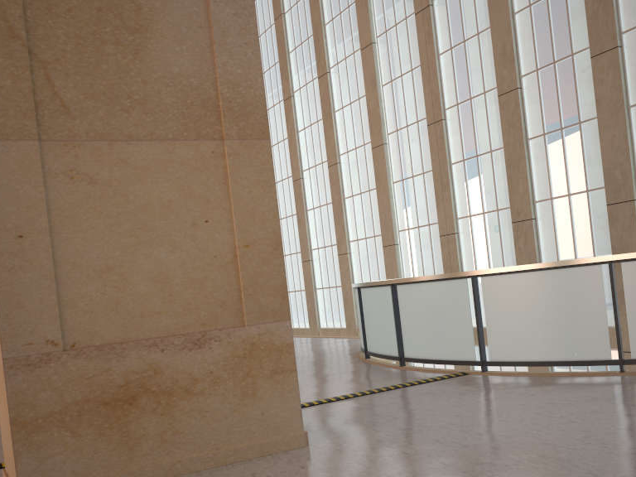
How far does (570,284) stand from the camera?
11136 mm

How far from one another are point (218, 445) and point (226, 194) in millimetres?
2736

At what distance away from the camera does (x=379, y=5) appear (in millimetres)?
25520

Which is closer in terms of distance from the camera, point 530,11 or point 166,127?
point 166,127

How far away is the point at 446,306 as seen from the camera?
1301cm

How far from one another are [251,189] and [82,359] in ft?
8.45

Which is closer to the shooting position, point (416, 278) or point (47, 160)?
point (47, 160)

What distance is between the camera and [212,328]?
26.0ft

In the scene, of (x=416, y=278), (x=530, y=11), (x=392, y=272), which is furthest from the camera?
(x=392, y=272)

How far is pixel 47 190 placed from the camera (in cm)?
733

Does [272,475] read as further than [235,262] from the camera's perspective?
No

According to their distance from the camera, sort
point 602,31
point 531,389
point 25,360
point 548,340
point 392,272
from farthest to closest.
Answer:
point 392,272 → point 602,31 → point 548,340 → point 531,389 → point 25,360

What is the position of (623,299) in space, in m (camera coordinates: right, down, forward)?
(7.18, 1.43, 16.97)

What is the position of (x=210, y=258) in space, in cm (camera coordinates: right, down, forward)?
(-116, 22, 801)

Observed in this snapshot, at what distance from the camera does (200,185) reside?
8.05 metres

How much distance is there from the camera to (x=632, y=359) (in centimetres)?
1055

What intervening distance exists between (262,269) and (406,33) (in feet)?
58.5

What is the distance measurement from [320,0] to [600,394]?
22.9 m

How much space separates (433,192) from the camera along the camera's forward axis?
23.5m

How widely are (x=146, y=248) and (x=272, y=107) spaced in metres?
26.6

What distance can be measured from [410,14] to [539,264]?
14.7m

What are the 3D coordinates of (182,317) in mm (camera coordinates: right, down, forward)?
(-1438, 842, 7793)

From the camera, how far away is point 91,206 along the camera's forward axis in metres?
7.50
